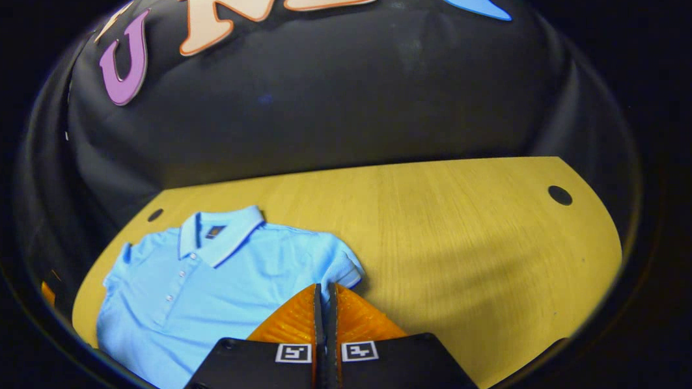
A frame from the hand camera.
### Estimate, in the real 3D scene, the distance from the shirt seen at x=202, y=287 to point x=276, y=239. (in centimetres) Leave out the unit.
12.9

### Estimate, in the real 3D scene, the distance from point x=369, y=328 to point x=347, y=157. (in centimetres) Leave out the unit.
34.0

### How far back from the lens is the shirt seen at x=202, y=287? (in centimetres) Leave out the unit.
19.0

